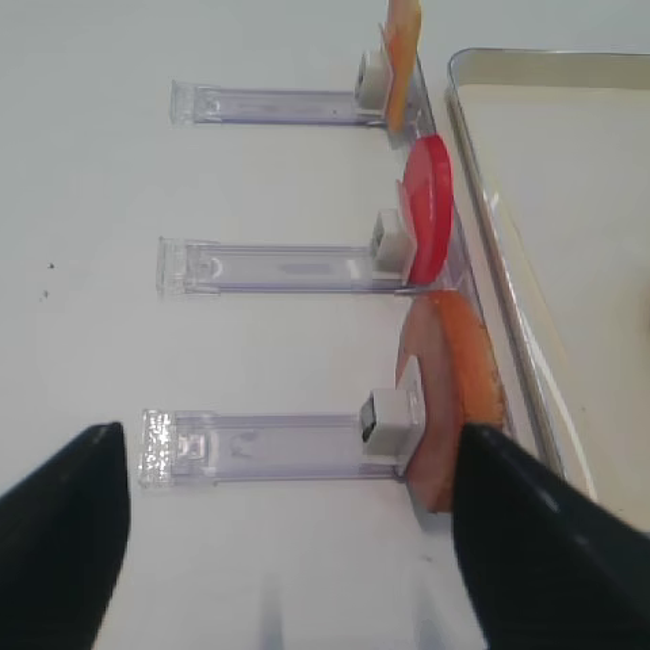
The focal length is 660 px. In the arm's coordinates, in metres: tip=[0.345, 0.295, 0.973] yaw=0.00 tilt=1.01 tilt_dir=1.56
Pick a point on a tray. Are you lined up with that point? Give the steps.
Tray: at (489, 257)
Spot straight below the gripper: (277, 646)
Offset right in the picture ≈ 0.133 m
Offset up in the picture ≈ 0.217 m
Picture right, in the arm's axes = (cos(yaw), sin(yaw)) = (cos(0.00), sin(0.00)) = (1.000, 0.000)
Picture up, in the arm's axes = (-sin(yaw), cos(yaw)) = (0.000, 1.000)
Move = offset right × picture right + offset up × picture up = 0.133 × (1.000, 0.000) + 0.217 × (0.000, 1.000) = (0.133, 0.217) m
Target = tip + move = (0.345, 0.295) + (0.133, 0.217) = (0.478, 0.512) m
Distance to move = √(0.133² + 0.217²) = 0.255 m
Lined up (within 0.02 m)? 0.255 ≥ 0.02, so no
